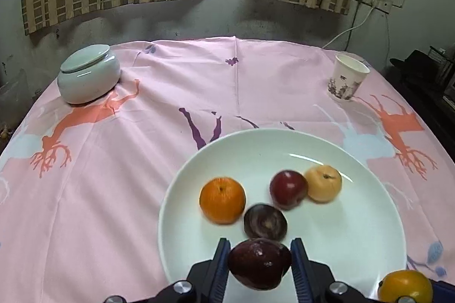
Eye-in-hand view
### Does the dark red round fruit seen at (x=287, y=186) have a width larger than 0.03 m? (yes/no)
Yes.

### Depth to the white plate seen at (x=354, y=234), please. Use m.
0.245 m.

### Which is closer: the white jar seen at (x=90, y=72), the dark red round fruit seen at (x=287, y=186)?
The dark red round fruit.

